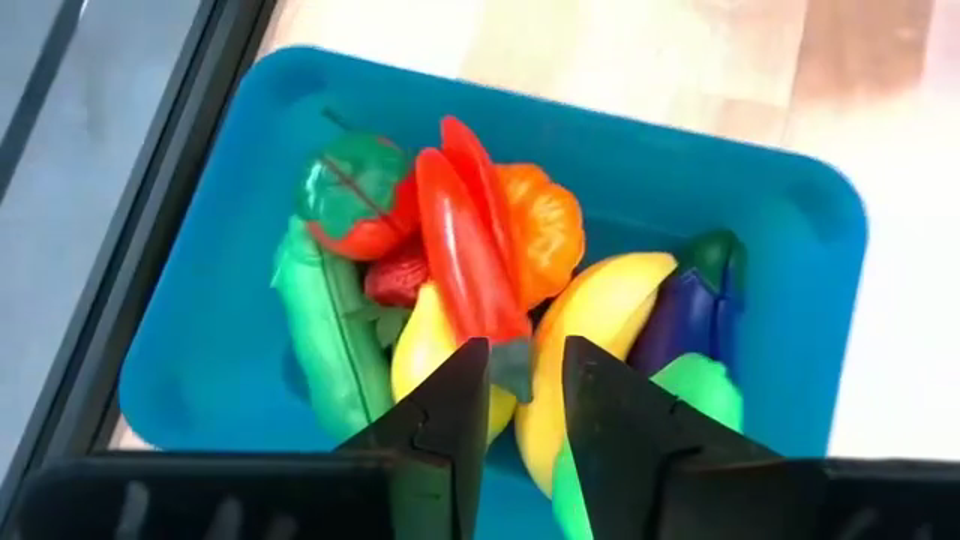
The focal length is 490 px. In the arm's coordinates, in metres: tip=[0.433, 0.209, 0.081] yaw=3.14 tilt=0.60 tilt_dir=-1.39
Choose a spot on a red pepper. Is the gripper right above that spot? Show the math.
Red pepper: at (458, 239)
Spot straight below the gripper: (533, 367)
Gap right in the picture ≈ -0.019 m
Gap up in the picture ≈ 0.034 m
Picture right, in the arm's axes = (cos(yaw), sin(yaw)) = (cos(3.14), sin(3.14)) = (-1.000, 0.002)
Picture up, in the arm's axes = (-sin(yaw), cos(yaw)) = (-0.002, -1.000)
Move = gap right × picture right + gap up × picture up = -0.019 × (-1.000, 0.002) + 0.034 × (-0.002, -1.000) = (0.019, -0.034) m
New position = tip + move = (0.433, 0.209) + (0.019, -0.034) = (0.452, 0.175) m
Length of the move = √(0.019² + (-0.034)²) = 0.039 m
Lined up (within 0.02 m)? 0.039 ≥ 0.02, so no
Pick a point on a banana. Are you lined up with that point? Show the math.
Banana: at (600, 324)
Spot straight below the gripper: (533, 367)
Gap right in the picture ≈ 0.020 m
Gap up in the picture ≈ 0.013 m
Picture right, in the arm's axes = (cos(yaw), sin(yaw)) = (cos(3.14), sin(3.14)) = (-1.000, 0.002)
Picture up, in the arm's axes = (-sin(yaw), cos(yaw)) = (-0.002, -1.000)
Move = gap right × picture right + gap up × picture up = 0.020 × (-1.000, 0.002) + 0.013 × (-0.002, -1.000) = (-0.020, -0.013) m
New position = tip + move = (0.433, 0.209) + (-0.020, -0.013) = (0.413, 0.196) m
Length of the move = √((-0.020)² + (-0.013)²) = 0.024 m
Lined up (within 0.02 m)? 0.024 ≥ 0.02, so no
